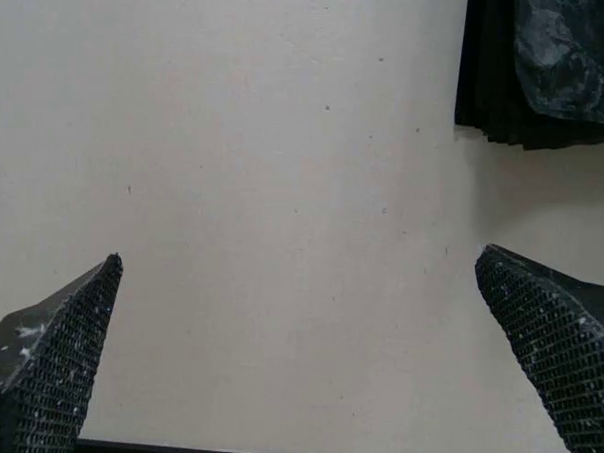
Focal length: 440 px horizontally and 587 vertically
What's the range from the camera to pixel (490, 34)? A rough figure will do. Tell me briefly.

The camera is 462mm from pixel (490, 34).

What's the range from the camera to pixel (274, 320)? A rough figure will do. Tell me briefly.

The camera is 596mm from pixel (274, 320).

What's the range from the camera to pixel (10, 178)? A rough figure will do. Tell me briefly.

The camera is 575mm from pixel (10, 178).

